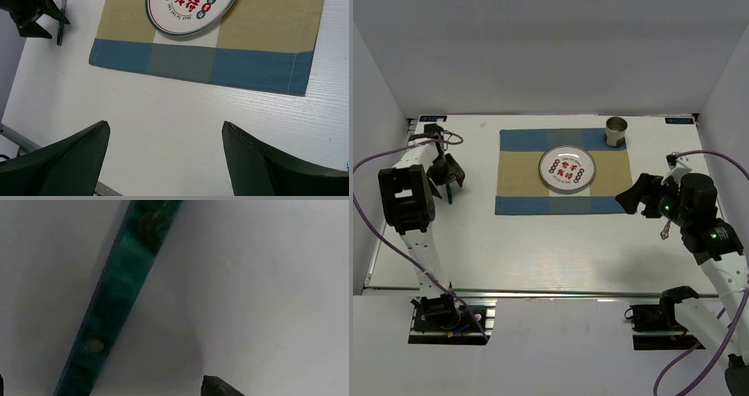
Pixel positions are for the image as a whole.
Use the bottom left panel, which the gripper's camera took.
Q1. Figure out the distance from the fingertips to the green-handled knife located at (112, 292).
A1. 3.7 cm

